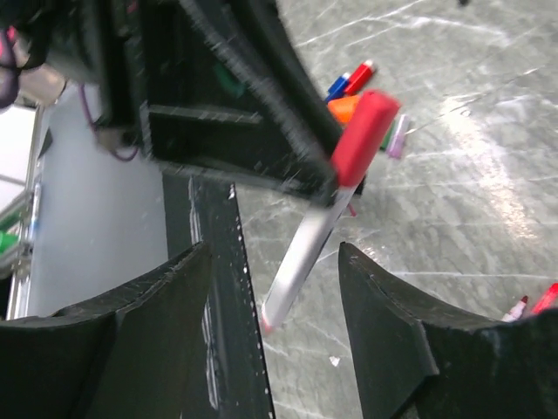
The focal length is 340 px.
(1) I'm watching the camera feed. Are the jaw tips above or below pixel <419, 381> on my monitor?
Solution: above
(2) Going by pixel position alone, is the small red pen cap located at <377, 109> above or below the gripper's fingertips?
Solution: above
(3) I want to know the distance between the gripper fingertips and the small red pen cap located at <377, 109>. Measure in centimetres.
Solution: ~7.7 centimetres
